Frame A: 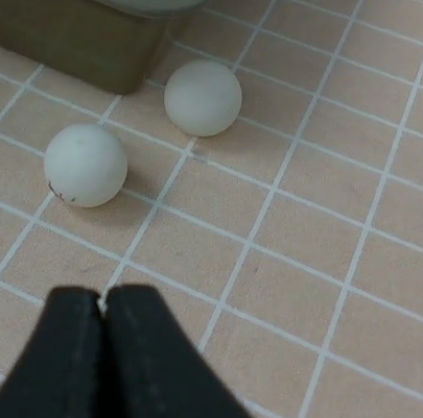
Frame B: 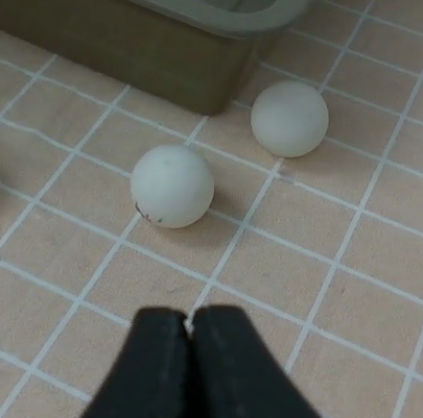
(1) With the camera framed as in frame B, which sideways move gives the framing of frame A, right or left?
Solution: right
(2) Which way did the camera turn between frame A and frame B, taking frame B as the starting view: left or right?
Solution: right
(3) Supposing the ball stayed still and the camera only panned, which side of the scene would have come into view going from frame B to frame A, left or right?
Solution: right
